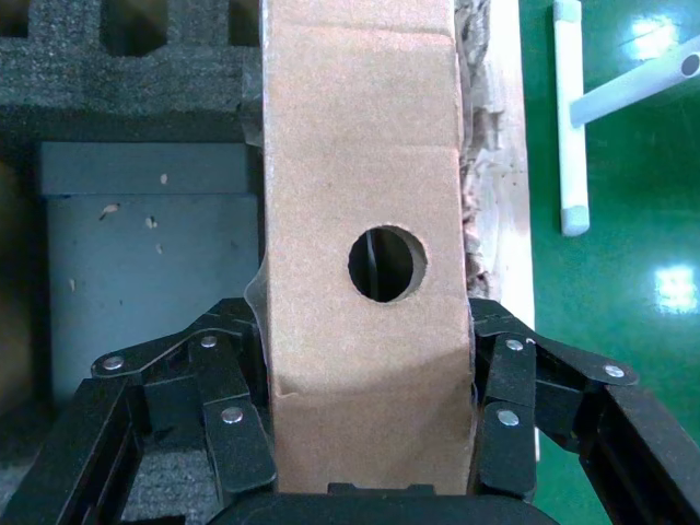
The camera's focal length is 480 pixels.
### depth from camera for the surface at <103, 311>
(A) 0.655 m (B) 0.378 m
B

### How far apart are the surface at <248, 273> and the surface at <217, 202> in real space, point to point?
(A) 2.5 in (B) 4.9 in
A

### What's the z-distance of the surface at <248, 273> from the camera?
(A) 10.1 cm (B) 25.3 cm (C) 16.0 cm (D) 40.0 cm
D

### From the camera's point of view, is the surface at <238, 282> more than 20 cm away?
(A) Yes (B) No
A

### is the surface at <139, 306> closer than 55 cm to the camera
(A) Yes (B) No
A

